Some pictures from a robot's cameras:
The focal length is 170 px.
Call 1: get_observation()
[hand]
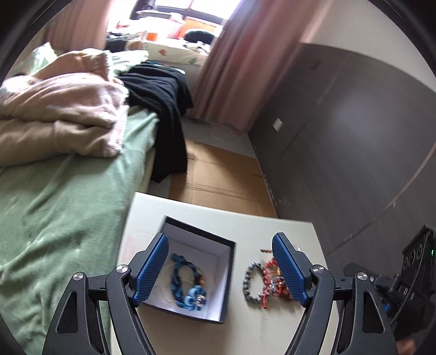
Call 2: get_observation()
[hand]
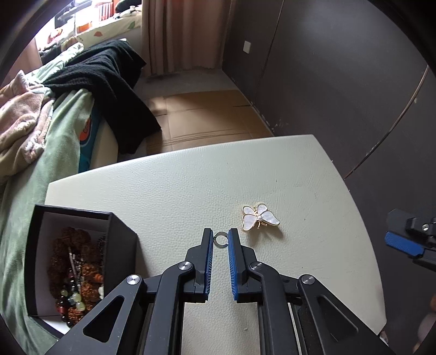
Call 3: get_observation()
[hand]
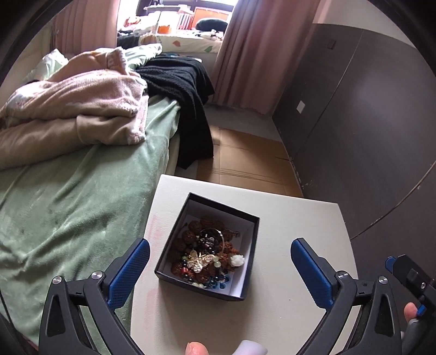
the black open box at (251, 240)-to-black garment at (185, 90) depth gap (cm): 32.0
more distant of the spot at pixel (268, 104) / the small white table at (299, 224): spot at pixel (268, 104)
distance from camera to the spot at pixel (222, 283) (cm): 19.8
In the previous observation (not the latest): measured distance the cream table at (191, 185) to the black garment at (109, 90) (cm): 50.4
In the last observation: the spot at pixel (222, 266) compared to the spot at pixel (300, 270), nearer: spot at pixel (300, 270)
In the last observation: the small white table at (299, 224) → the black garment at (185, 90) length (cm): 56.6
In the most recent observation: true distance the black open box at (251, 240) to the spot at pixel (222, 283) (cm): 7.0
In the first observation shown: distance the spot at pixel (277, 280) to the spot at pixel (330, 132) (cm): 83.5
